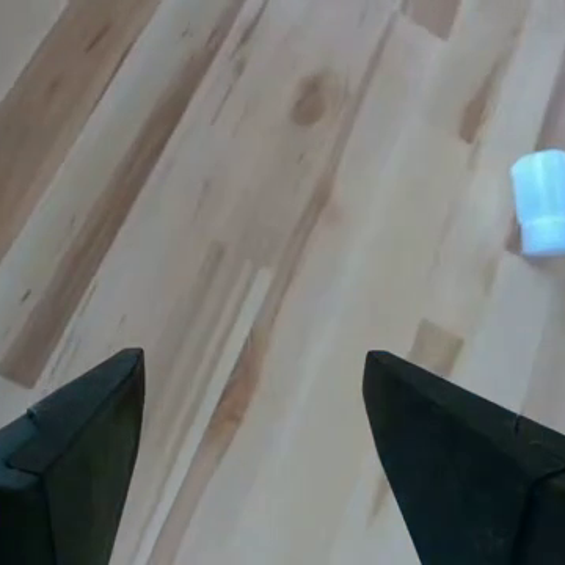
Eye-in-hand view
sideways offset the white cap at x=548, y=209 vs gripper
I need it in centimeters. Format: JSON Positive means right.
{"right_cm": 19.4}
